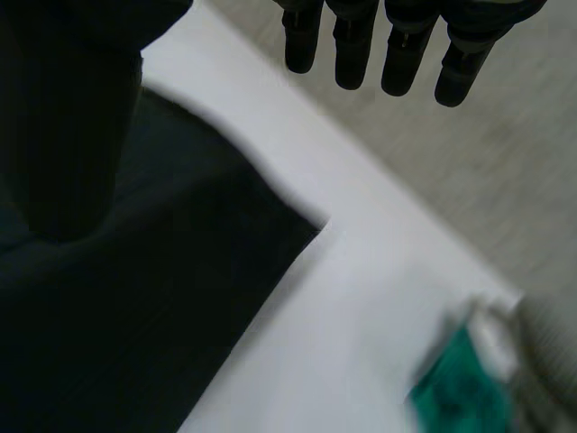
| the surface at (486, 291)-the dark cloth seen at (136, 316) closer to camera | the dark cloth seen at (136, 316) |
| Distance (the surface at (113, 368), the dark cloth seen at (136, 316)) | 28 mm |
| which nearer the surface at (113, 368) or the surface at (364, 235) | the surface at (113, 368) |
